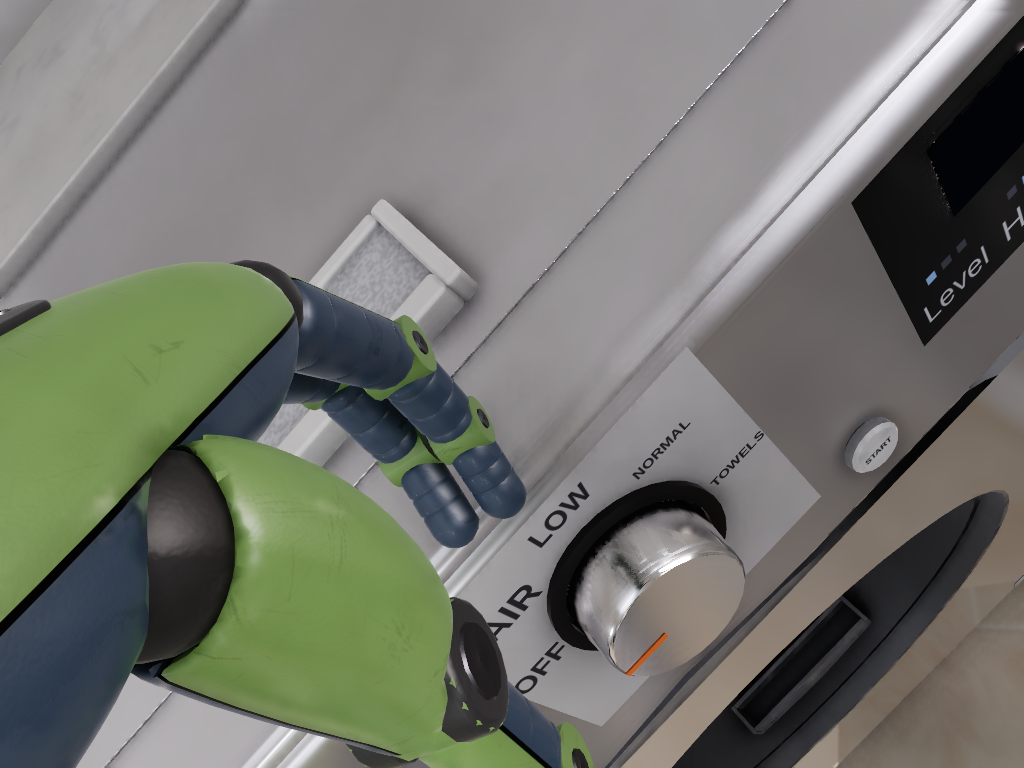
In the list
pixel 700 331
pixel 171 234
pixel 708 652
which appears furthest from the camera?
pixel 171 234

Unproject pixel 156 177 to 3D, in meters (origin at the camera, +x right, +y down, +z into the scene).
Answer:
(-0.205, -0.119, 0.433)

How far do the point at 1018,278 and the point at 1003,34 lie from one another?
0.350 ft

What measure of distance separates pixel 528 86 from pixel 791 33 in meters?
0.10

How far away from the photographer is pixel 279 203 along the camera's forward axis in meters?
0.36

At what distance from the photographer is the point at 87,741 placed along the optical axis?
62 millimetres

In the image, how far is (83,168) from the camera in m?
0.46

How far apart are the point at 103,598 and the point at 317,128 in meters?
0.34

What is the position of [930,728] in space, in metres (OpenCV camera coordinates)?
(0.536, 0.441, 0.966)

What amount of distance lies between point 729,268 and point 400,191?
14.8 centimetres

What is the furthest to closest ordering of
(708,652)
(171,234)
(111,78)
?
(111,78)
(171,234)
(708,652)

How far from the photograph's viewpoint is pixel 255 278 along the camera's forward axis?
116mm

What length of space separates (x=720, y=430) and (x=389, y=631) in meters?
0.19

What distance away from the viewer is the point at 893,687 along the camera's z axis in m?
0.82

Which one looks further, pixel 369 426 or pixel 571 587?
pixel 571 587

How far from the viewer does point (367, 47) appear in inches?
14.62

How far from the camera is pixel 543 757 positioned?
130 mm

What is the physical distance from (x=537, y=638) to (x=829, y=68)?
0.700 ft

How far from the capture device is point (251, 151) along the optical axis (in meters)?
0.39

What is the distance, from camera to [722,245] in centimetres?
23.2

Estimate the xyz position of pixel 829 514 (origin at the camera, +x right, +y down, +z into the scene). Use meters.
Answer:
(0.135, 0.056, 0.321)

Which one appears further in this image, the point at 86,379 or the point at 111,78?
the point at 111,78

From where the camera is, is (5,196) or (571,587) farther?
(5,196)
